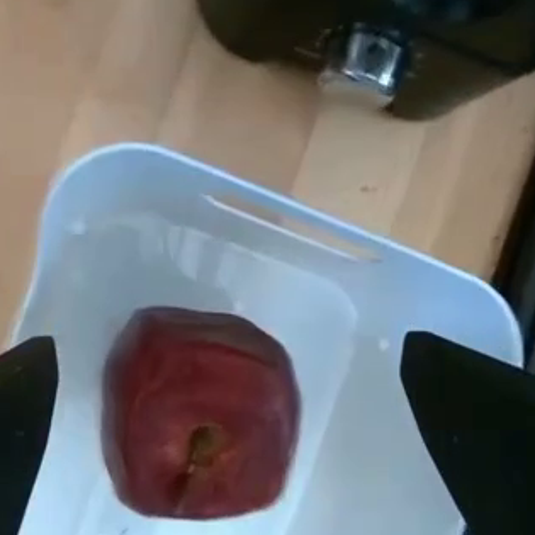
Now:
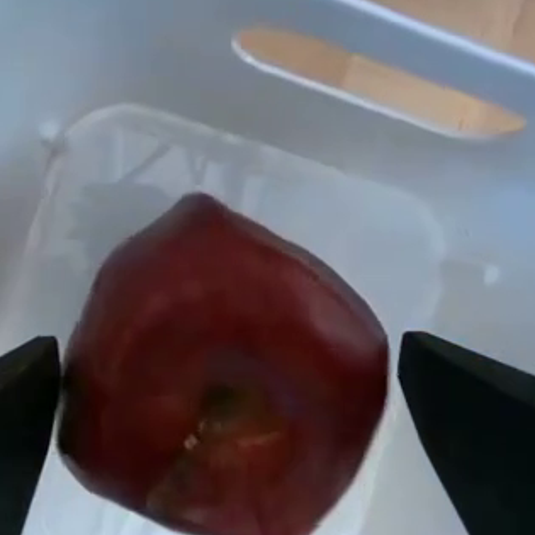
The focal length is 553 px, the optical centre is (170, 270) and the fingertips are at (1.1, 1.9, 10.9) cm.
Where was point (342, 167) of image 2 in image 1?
[286, 261]
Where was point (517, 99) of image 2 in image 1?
[375, 252]
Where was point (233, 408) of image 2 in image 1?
[209, 436]
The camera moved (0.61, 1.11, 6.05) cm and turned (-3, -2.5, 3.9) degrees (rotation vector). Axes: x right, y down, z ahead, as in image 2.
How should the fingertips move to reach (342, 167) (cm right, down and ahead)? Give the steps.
Match in image 1: (286, 261)
Lens distortion: small
Without the rotation = (286, 261) rotated by (3, 2.5, -3.9) degrees = (310, 223)
Disparity in y = 223 − 167 = 56 px
Pixels from centre = 223 − 270 = -47 px
Depth = (focal length × move down − pixels from centre × move ahead) ÷ disparity = (553 × 1.11 − (-47) × 6.05) ÷ 56 = (613.83 − (-284.35)) ÷ 56 = 898.18 ÷ 56 = 16.0 cm
Right of the camera = (x − centre x) × depth ÷ focal length = (342 − 170) × 16.0 ÷ 553 = 5.0 cm
Down from the camera = (y − centre y) × depth ÷ focal length = (167 − 270) × 16.0 ÷ 553 = -3.0 cm
From the fingertips = (right, down, depth) − fingertips = (5.0, -3.0, 16.0) − (1.1, 1.9, 10.9) = (3.9, -4.9, 5.1) cm
Would the fingertips close on that exact spot? no
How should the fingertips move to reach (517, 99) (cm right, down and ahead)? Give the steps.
Match in image 1: (375, 252)
Lens distortion: small
Without the rotation = (375, 252) rotated by (3, 2.5, -3.9) degrees = (401, 207)
Disparity in x = 401 − 517 = -116 px
Pixels from centre = 401 − 170 = 231 px
Depth = (focal length × move right − pixels from centre × move ahead) ÷ disparity = (553 × 0.61 − 231 × 6.05) ÷ (-116) = (337.33 − 1397.55) ÷ (-116) = -1060.22 ÷ (-116) = 9.1 cm
Right of the camera = (x − centre x) × depth ÷ focal length = (517 − 170) × 9.1 ÷ 553 = 5.7 cm
Down from the camera = (y − centre y) × depth ÷ focal length = (99 − 270) × 9.1 ÷ 553 = -2.8 cm
From the fingertips = (right, down, depth) − fingertips = (5.7, -2.8, 9.1) − (1.1, 1.9, 10.9) = (4.6, -4.7, -1.8) cm
Would the fingertips close on that exact spot? no
